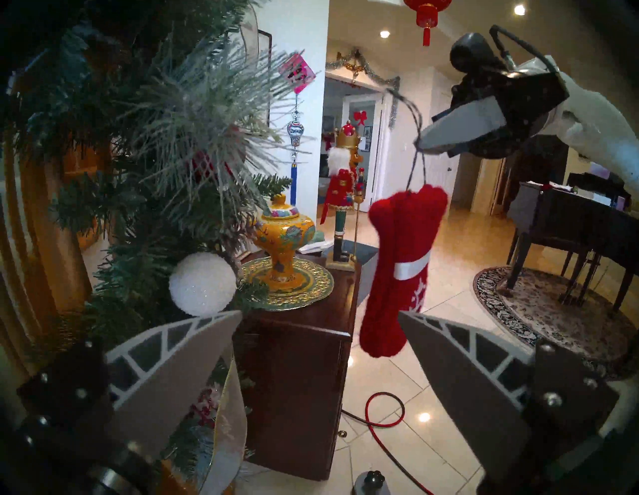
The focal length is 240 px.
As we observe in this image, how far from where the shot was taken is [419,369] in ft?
3.921

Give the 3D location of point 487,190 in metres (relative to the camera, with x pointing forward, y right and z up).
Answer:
(4.402, 3.299, 1.132)

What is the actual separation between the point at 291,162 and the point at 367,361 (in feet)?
4.808

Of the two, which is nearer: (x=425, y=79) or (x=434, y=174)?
(x=425, y=79)

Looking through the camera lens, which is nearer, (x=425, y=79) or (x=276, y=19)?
(x=276, y=19)

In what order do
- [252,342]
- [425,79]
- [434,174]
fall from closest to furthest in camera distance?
[252,342], [425,79], [434,174]

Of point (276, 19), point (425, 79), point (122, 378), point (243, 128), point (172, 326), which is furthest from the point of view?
point (425, 79)

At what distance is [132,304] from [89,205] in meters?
0.085

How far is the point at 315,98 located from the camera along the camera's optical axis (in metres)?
1.742

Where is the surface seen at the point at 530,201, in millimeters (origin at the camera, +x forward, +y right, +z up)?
(1534, 1526, 337)

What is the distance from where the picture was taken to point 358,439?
33.48 inches

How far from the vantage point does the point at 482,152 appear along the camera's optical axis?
0.688ft

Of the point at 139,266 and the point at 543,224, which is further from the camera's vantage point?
the point at 543,224

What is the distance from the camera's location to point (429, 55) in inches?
107.90

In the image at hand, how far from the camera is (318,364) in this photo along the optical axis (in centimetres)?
47.5

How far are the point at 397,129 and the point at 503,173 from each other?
2375 mm

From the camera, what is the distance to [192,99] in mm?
148

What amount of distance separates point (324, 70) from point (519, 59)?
3240 millimetres

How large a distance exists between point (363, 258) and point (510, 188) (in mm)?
4281

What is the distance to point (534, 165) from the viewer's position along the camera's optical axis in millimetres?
3703

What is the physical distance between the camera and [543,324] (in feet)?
4.889

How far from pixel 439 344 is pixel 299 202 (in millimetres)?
1971

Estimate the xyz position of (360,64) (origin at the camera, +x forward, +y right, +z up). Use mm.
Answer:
(3081, 574, 2562)
